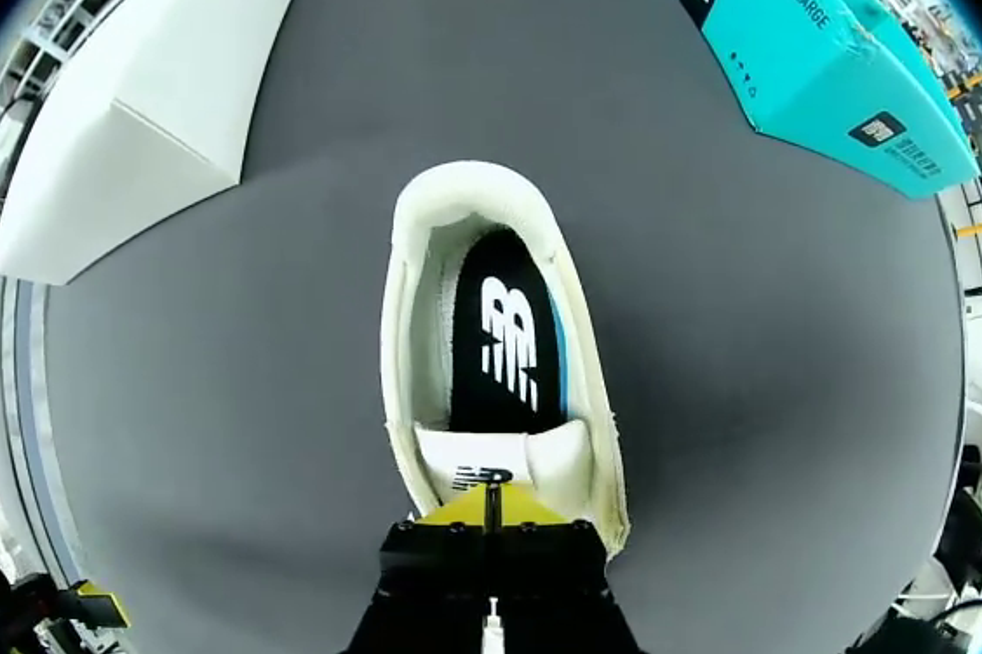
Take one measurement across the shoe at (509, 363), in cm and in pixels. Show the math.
Physical span ≈ 7.3 cm
Edges: (383, 392), (594, 345)
Span in the image = √((594 - 383)² + (392 - 345)²) = 216 px
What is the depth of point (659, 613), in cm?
20.5
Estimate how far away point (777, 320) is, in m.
0.205
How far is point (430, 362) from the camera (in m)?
0.139
